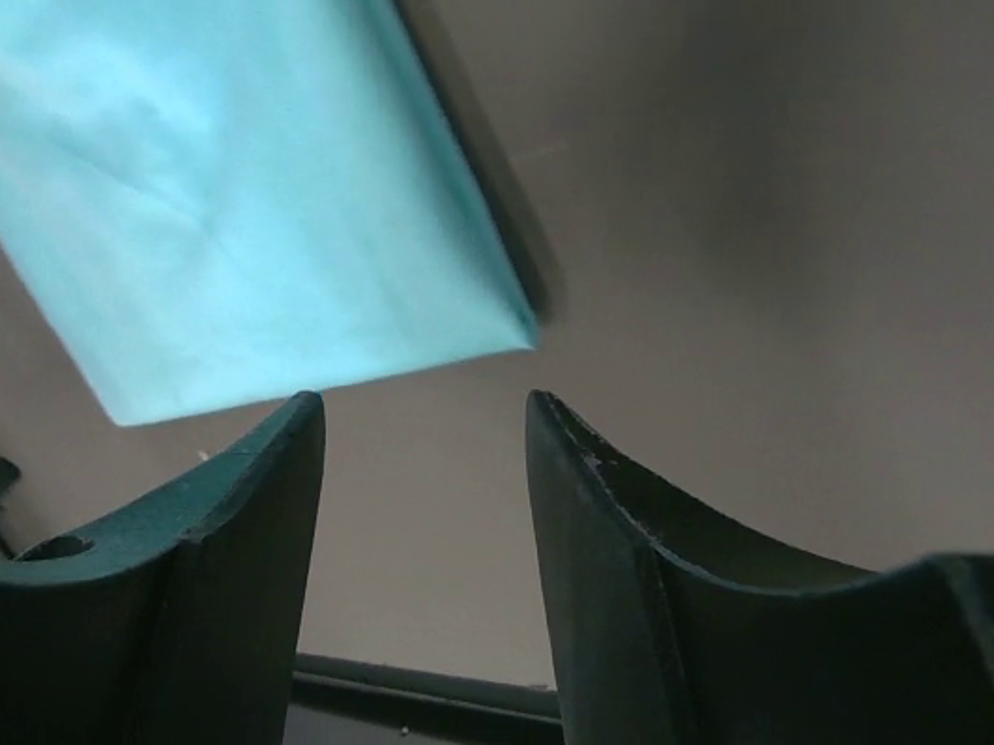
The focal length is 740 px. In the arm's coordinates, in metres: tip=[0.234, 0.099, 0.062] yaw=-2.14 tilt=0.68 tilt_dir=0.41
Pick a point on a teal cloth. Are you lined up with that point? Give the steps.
Teal cloth: at (152, 43)
Going straight down, the gripper lands at: (519, 315)
Offset right in the picture ≈ -0.108 m
Offset up in the picture ≈ 0.054 m
Picture right, in the arm's axes = (cos(yaw), sin(yaw)) = (cos(-2.14), sin(-2.14)) = (-0.539, -0.842)
Picture up, in the arm's axes = (-sin(yaw), cos(yaw)) = (0.842, -0.539)
Move = offset right × picture right + offset up × picture up = -0.108 × (-0.539, -0.842) + 0.054 × (0.842, -0.539) = (0.104, 0.062) m
Goal = tip + move = (0.234, 0.099) + (0.104, 0.062) = (0.338, 0.161) m
Distance to move = √(0.104² + 0.062²) = 0.121 m
Lined up (within 0.02 m)? 0.121 ≥ 0.02, so no
